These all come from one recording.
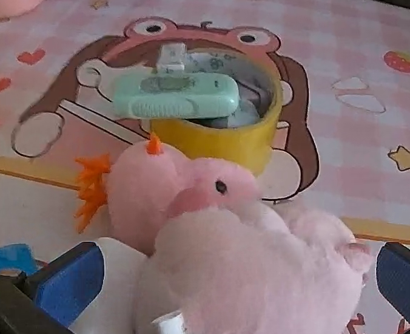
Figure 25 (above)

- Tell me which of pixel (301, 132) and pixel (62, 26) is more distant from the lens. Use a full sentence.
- Between pixel (301, 132) and pixel (62, 26), the one lying at greater depth is pixel (62, 26).
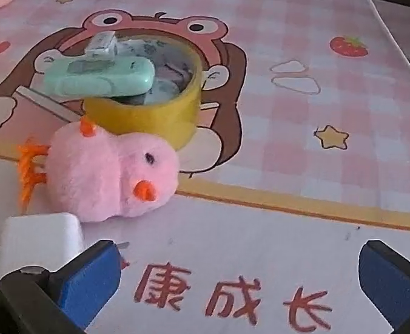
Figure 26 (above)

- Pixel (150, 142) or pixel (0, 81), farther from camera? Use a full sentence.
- Ranking pixel (150, 142) and pixel (0, 81) by depth, the farther comes out as pixel (0, 81).
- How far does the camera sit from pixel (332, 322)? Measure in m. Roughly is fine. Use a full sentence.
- Relative to the camera, pixel (332, 322) sits at a depth of 0.21 m.
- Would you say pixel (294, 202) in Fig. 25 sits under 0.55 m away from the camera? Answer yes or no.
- yes
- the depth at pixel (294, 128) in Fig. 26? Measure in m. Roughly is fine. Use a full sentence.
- The camera sees pixel (294, 128) in Fig. 26 at a depth of 0.31 m.
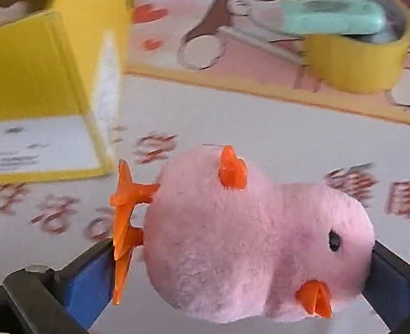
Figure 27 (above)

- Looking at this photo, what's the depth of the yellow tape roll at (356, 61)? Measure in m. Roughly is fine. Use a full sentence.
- Seen from the camera, the yellow tape roll at (356, 61) lies at a depth of 0.28 m.
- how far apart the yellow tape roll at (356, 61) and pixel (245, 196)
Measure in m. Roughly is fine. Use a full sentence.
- A string stretched from the yellow tape roll at (356, 61) to pixel (245, 196) would measure 0.21 m.
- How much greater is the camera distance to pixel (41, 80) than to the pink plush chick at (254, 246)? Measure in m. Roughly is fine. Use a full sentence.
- Seen from the camera, pixel (41, 80) lies further off than the pink plush chick at (254, 246) by about 0.10 m.
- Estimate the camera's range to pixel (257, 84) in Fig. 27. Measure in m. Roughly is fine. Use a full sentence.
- The camera sees pixel (257, 84) in Fig. 27 at a depth of 0.31 m.
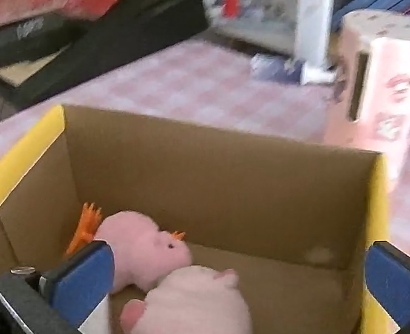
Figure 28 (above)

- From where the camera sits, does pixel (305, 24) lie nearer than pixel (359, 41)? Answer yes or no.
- no
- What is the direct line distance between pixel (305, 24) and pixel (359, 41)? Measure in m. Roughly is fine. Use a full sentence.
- The actual distance between pixel (305, 24) and pixel (359, 41) is close to 0.26 m.
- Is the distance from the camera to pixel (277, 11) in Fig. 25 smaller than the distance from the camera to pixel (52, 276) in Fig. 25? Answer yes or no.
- no
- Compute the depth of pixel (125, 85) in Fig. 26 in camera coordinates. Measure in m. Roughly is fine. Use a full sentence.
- The picture puts pixel (125, 85) in Fig. 26 at a depth of 0.26 m.
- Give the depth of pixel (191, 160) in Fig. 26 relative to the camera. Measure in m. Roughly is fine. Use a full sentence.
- Pixel (191, 160) in Fig. 26 is at a depth of 0.29 m.
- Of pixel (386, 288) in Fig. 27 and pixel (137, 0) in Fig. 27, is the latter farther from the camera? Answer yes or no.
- yes
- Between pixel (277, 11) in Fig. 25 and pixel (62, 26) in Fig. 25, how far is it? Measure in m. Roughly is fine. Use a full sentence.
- A string stretched from pixel (62, 26) in Fig. 25 to pixel (277, 11) in Fig. 25 would measure 0.21 m.
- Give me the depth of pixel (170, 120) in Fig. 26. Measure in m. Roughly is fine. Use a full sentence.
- In camera coordinates, pixel (170, 120) in Fig. 26 has a depth of 0.27 m.
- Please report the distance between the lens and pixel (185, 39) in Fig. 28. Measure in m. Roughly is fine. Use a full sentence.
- The camera sees pixel (185, 39) in Fig. 28 at a depth of 0.72 m.
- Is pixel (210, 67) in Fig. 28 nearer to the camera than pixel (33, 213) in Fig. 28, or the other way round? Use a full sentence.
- Checking pixel (33, 213) in Fig. 28 against pixel (210, 67) in Fig. 28, the one with less depth is pixel (33, 213) in Fig. 28.
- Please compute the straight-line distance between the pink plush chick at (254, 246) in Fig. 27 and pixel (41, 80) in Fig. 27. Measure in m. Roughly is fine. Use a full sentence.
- The Euclidean distance from the pink plush chick at (254, 246) in Fig. 27 to pixel (41, 80) in Fig. 27 measures 0.15 m.
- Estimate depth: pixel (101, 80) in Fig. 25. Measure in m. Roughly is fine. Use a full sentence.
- Pixel (101, 80) in Fig. 25 has a depth from the camera of 0.33 m.
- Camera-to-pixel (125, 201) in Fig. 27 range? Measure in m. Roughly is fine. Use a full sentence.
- The depth of pixel (125, 201) in Fig. 27 is 0.13 m.
